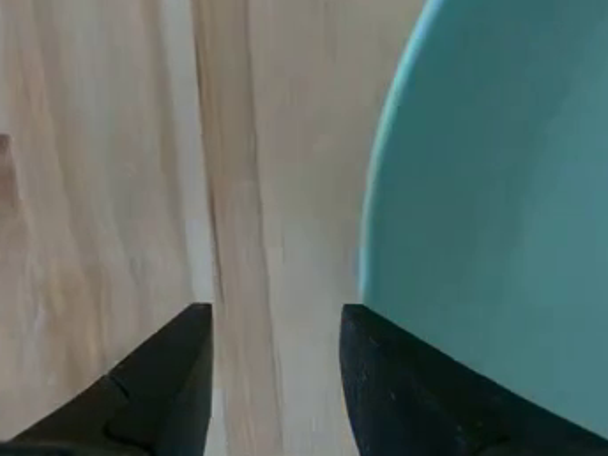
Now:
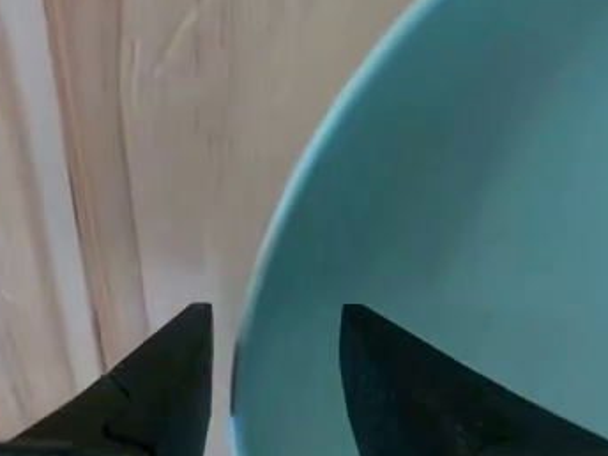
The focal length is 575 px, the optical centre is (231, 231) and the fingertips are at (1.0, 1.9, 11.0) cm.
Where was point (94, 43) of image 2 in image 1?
out of view
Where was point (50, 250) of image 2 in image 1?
[173, 121]
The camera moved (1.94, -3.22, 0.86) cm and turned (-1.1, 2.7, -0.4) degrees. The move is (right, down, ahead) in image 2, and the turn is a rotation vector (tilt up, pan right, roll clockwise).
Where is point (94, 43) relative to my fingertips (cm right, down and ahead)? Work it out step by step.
In image 1: out of view, so can't triangulate
Estimated depth ≈ 10.7 cm
Right of the camera = (x - centre x) · depth / focal length = (94 - 231) · 10.7 / 575 = -2.5 cm
Down from the camera = (y - centre y) · depth / focal length = (43 - 231) · 10.7 / 575 = -3.5 cm
From the fingertips = (right, down, depth) - fingertips = (-2.5, -3.5, 10.7) - (1.0, 1.9, 11.0) = (-3.5, -5.4, -0.3) cm
Between the fingers? no
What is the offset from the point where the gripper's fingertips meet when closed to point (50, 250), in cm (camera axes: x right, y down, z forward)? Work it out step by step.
In image 1: (173, 121)
Lens distortion: small
Without the rotation = (173, 121) rotated by (1.1, -2.7, 0.4) degrees = (146, 108)
Parallax in y = 108 - 250 = -142 px
Pixels from centre = 108 - 231 = -123 px
Depth = (focal length · move down - pixels from centre · move ahead) / parallax = (575 · (-3.22) - (-123) · 0.86) / (-142) = (-1851.5 - (-105.78)) / (-142) = -1745.72 / (-142) = 12.3 cm
Right of the camera = (x - centre x) · depth / focal length = (50 - 231) · 12.3 / 575 = -3.9 cm
Down from the camera = (y - centre y) · depth / focal length = (250 - 231) · 12.3 / 575 = 0.4 cm
From the fingertips = (right, down, depth) - fingertips = (-3.9, 0.4, 12.3) - (1.0, 1.9, 11.0) = (-4.9, -1.5, 1.3) cm
Between the fingers? no
